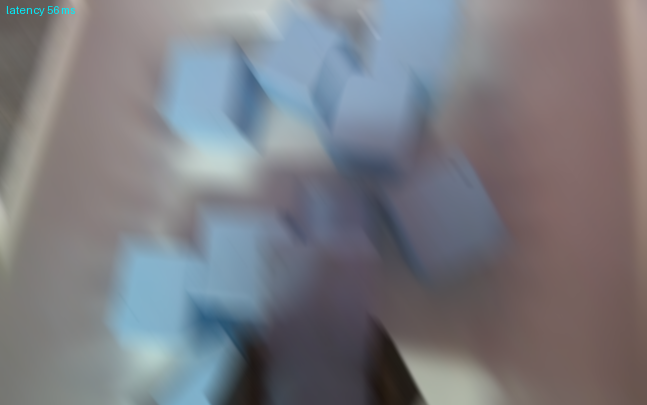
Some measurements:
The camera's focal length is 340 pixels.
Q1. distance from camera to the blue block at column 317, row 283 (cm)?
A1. About 8.5 centimeters.

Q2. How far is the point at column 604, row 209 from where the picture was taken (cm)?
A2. About 8.6 centimeters.

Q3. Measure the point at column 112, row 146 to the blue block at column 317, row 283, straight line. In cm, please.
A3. About 8.8 centimeters.

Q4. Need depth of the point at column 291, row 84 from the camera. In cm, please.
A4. About 12.4 centimeters.

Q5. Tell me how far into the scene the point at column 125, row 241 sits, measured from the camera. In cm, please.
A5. About 13.0 centimeters.

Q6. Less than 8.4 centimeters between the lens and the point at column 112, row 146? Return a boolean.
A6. False

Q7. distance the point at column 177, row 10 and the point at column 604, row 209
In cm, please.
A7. About 15.2 centimeters.

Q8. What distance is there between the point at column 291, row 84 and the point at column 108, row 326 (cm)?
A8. About 10.7 centimeters.

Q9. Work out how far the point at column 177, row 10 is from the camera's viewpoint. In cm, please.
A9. About 12.9 centimeters.

